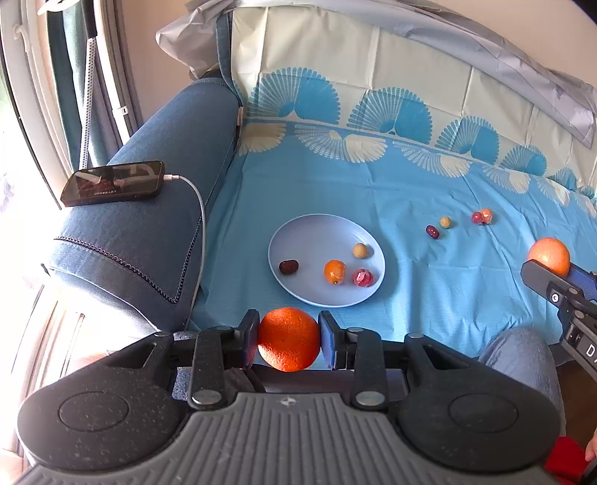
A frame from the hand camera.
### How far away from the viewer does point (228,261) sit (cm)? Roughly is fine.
44

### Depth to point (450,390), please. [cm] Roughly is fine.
6

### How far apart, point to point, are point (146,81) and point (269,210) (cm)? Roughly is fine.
81

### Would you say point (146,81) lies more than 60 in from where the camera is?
No

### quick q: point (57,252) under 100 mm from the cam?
No

